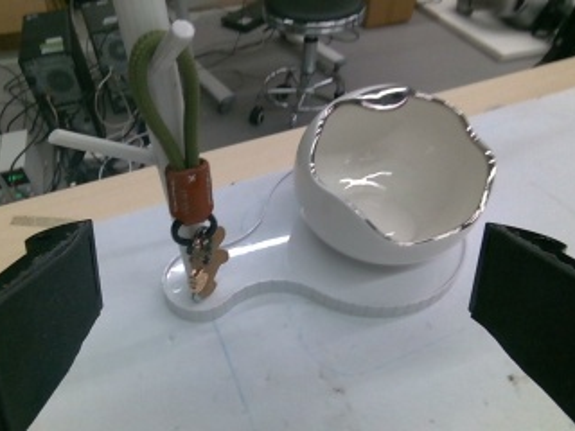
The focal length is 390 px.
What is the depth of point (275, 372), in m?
0.26
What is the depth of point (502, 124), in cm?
44.6
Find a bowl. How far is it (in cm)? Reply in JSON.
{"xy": [396, 166], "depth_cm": 32.4}
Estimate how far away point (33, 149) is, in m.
1.32
